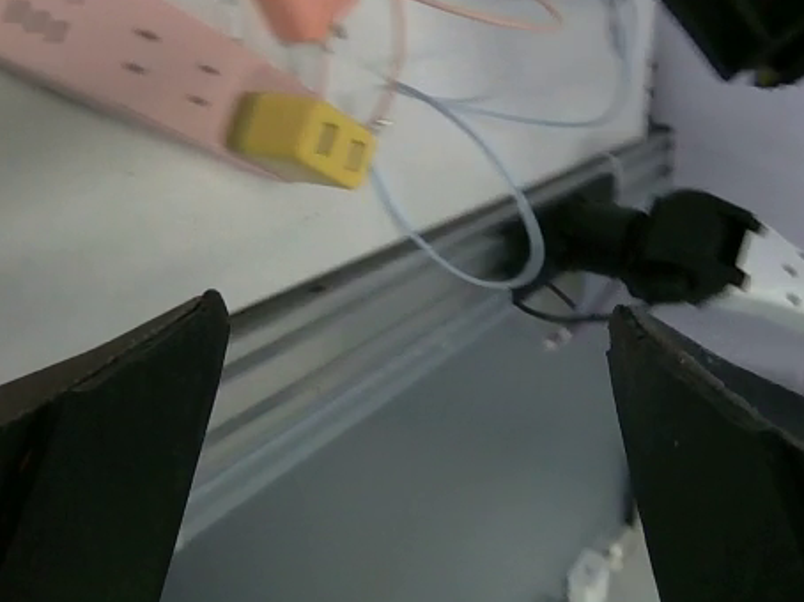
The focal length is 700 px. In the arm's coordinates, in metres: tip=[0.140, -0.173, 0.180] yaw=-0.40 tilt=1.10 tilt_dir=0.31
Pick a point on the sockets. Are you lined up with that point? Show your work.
Sockets: at (57, 25)
Where the gripper would land if it went straight down: (23, 206)
Offset right in the picture ~ 0.005 m
Offset up in the picture ~ 0.062 m
Picture right, in the arm's axes = (cos(yaw), sin(yaw)) = (cos(-0.40), sin(-0.40)) = (0.921, -0.389)
Picture up, in the arm's axes = (-sin(yaw), cos(yaw)) = (0.389, 0.921)
Move = offset right * picture right + offset up * picture up = 0.005 * (0.921, -0.389) + 0.062 * (0.389, 0.921) = (0.029, 0.055) m
New position = tip + move = (0.140, -0.173) + (0.029, 0.055) = (0.169, -0.118) m
Distance to move = sqrt(0.029**2 + 0.055**2) = 0.062 m
Lined up (within 0.02 m)? 0.062 >= 0.02, so no
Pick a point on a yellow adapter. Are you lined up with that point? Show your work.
Yellow adapter: at (301, 140)
Where the gripper would land if it went straight down: (23, 206)
Offset right in the picture ~ 0.069 m
Offset up in the picture ~ 0.022 m
Picture right, in the arm's axes = (cos(yaw), sin(yaw)) = (cos(-0.40), sin(-0.40)) = (0.921, -0.389)
Picture up, in the arm's axes = (-sin(yaw), cos(yaw)) = (0.389, 0.921)
Move = offset right * picture right + offset up * picture up = 0.069 * (0.921, -0.389) + 0.022 * (0.389, 0.921) = (0.072, -0.007) m
New position = tip + move = (0.140, -0.173) + (0.072, -0.007) = (0.212, -0.180) m
Distance to move = sqrt(0.072**2 + (-0.007)**2) = 0.072 m
Lined up (within 0.02 m)? 0.072 >= 0.02, so no
